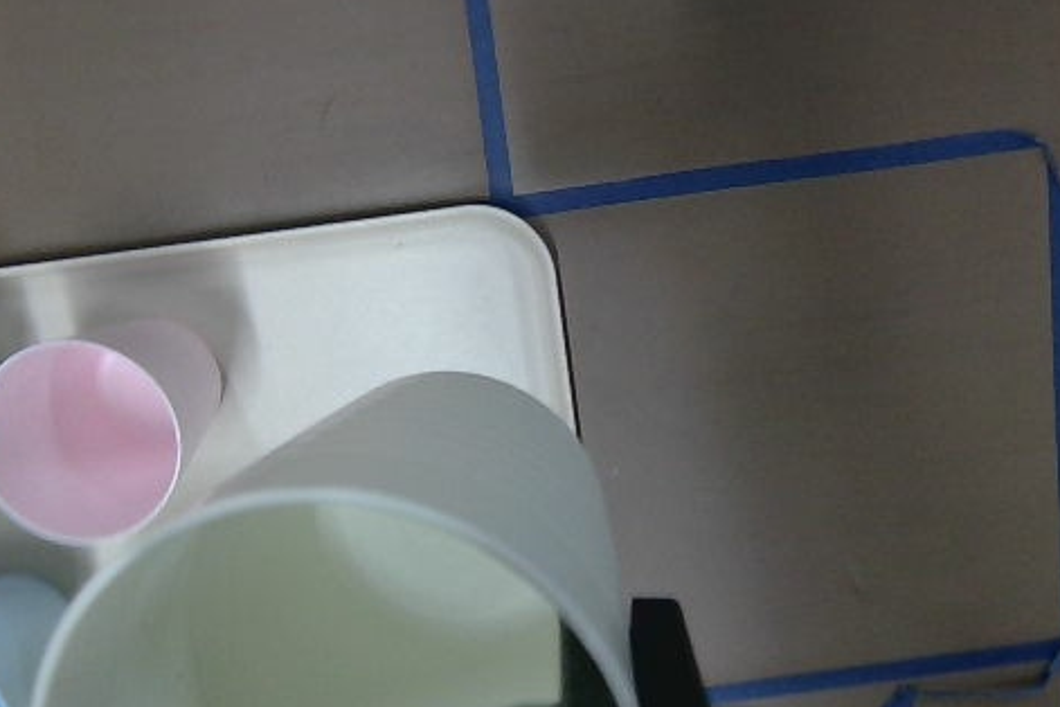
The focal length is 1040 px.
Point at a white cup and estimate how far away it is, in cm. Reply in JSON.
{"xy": [372, 591], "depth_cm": 20.3}
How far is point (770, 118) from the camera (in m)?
0.447
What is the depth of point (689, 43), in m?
0.441
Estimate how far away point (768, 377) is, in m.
0.468
